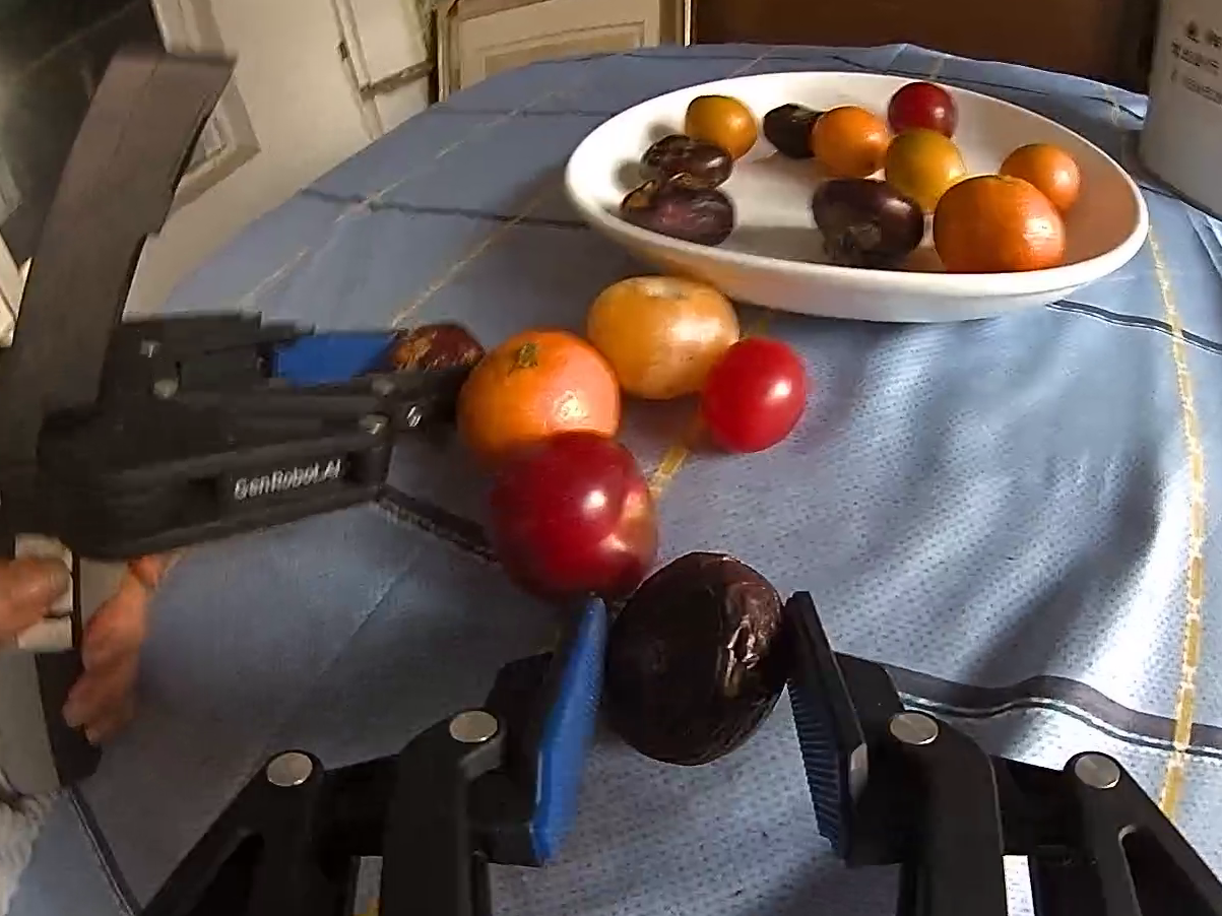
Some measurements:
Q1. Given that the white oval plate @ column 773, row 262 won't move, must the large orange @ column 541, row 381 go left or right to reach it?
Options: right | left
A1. right

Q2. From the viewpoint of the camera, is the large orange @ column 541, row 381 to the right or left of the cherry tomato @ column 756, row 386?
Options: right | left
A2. left

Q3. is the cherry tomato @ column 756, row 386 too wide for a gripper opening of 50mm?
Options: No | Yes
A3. No

